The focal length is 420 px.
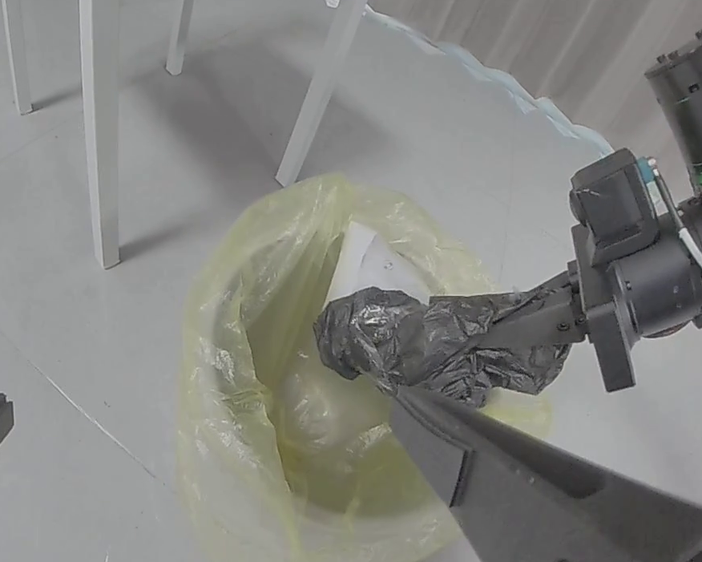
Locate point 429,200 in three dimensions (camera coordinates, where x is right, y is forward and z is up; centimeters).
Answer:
(15.8, 83.7, 15.2)

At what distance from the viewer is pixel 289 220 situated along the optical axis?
12.38 inches

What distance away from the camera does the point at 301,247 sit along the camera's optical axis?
324 millimetres

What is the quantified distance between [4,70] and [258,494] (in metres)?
0.883

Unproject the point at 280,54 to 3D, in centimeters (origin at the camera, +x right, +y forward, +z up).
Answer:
(-14.7, 94.6, 56.5)

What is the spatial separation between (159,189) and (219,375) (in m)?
0.444

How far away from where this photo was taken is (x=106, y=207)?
0.387 metres

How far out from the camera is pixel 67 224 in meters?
0.477

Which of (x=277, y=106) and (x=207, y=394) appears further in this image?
(x=277, y=106)

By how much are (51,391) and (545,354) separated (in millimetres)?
452

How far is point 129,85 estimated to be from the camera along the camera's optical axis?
672 mm

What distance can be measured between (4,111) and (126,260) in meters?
0.403

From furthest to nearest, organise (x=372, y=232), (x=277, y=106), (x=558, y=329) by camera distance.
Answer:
(x=277, y=106) > (x=372, y=232) > (x=558, y=329)

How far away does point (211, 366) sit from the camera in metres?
0.237

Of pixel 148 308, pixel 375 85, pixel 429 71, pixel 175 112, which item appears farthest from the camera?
pixel 429 71

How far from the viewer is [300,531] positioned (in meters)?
0.220

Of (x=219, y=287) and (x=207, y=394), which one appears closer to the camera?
(x=207, y=394)

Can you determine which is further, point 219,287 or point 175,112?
point 175,112

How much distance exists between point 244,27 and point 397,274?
0.970 metres

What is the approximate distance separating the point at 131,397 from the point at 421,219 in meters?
0.354

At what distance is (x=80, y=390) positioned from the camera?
0.395 metres

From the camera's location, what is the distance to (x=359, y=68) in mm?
1054

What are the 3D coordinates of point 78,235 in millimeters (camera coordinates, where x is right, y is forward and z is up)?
(-363, 478, 52)
